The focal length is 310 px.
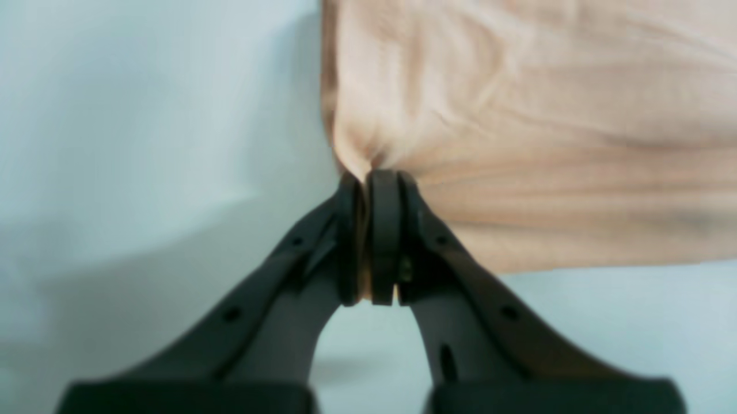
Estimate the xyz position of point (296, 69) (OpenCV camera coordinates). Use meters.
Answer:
(-0.032, -0.058, 0.129)

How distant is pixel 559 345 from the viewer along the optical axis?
0.056 m

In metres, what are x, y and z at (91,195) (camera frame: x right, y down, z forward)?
(-0.138, -0.007, 0.151)

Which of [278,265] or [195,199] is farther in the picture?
[195,199]

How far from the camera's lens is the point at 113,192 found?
0.148 metres

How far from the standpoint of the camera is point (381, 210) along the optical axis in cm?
9.3

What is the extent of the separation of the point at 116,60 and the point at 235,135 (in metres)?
0.070

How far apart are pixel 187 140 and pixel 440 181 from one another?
0.113m

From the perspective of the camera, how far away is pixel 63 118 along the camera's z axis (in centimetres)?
15.0

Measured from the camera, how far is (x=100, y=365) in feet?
0.527

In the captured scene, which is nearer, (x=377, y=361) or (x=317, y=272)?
(x=317, y=272)

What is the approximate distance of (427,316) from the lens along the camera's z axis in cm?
8.9

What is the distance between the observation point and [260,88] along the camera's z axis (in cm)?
13.2

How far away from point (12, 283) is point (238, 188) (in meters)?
0.149

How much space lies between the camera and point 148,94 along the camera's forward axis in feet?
0.462

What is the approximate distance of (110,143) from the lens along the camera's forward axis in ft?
0.480

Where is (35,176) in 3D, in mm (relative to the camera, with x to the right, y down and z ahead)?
(-172, -17, 156)

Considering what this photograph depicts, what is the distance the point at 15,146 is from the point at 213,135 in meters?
0.115

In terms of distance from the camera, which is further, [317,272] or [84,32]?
[84,32]

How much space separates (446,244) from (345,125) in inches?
2.41

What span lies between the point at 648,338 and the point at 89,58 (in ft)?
0.890
